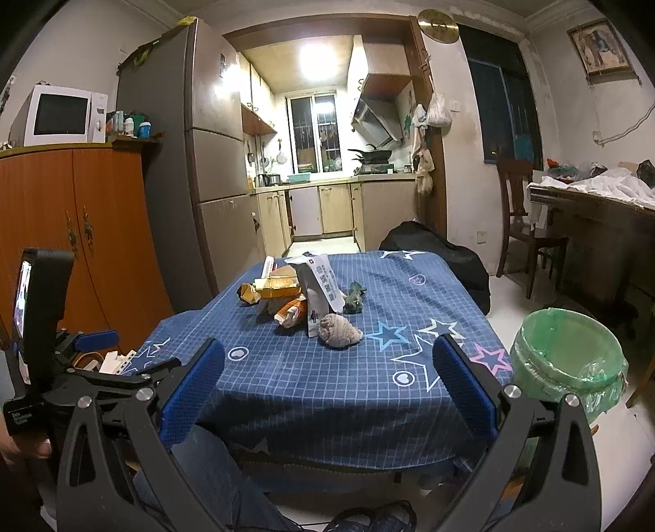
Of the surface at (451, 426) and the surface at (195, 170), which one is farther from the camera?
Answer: It's the surface at (195, 170).
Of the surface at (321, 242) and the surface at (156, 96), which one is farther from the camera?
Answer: It's the surface at (321, 242).
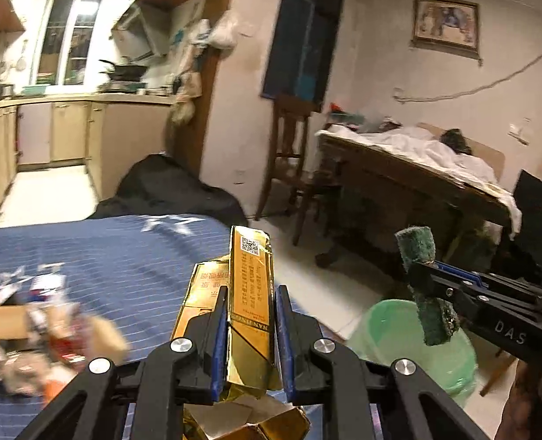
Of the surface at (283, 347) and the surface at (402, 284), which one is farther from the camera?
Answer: It's the surface at (402, 284).
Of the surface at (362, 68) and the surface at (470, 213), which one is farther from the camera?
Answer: It's the surface at (362, 68).
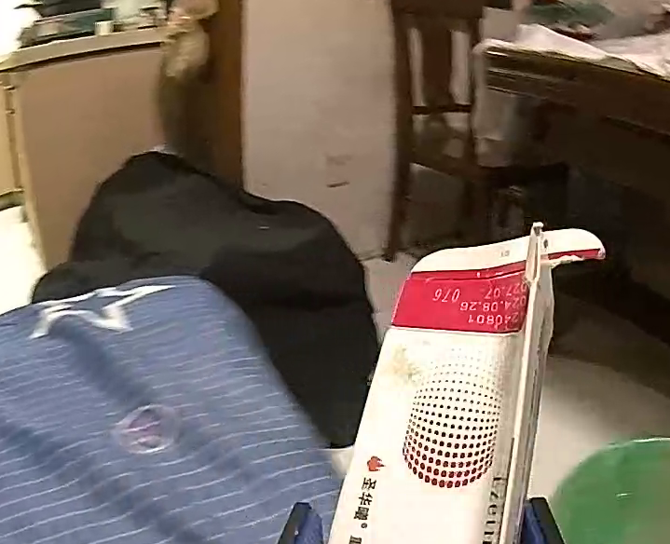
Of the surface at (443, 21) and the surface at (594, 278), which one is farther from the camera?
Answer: It's the surface at (443, 21).
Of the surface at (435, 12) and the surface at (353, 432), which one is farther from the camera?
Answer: It's the surface at (435, 12).
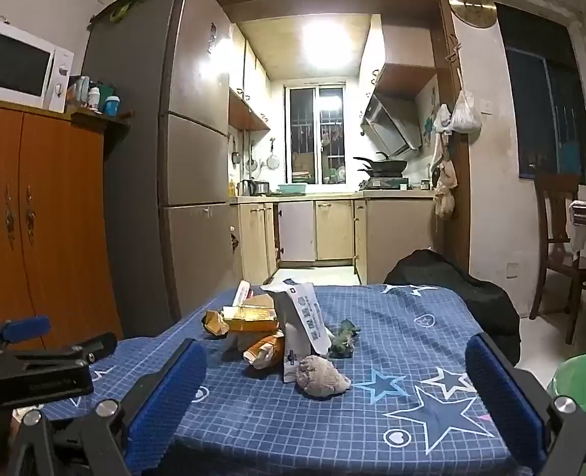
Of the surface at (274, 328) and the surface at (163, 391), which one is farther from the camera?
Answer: It's the surface at (274, 328).
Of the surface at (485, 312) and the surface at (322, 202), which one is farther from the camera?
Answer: It's the surface at (322, 202).
